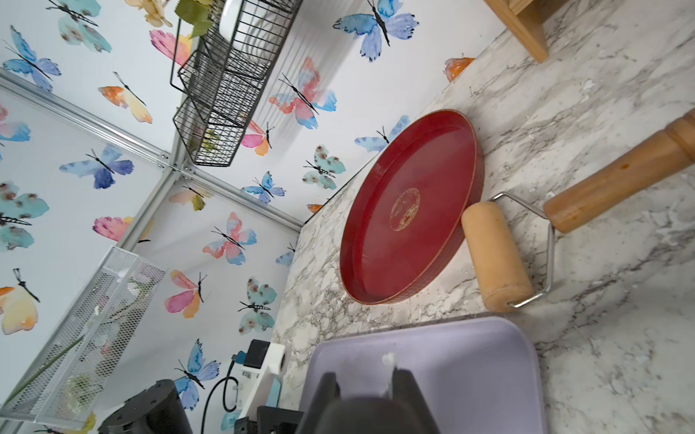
Give me the depth of the surface at (243, 308). (Unit: millimeters) 825 millimetres.
Judging by depth only, is the surface at (362, 132) nearer to the viewer than the surface at (302, 375)? Answer yes or no. No.
Check which of the surface at (673, 326) and the surface at (34, 197) is farther from the camera. The surface at (34, 197).
How far off is the surface at (183, 144) from the surface at (436, 73)? (Unit: millimeters) 640 millimetres.
camera distance: the surface at (436, 73) less than the surface at (183, 144)? Answer yes or no. Yes.
Distance of the surface at (302, 375) relative to the surface at (362, 132)? (Unit: millimeters) 487 millimetres.
how far away is the surface at (34, 197) from the surface at (243, 308)
(Unit: millimeters) 514 millimetres.
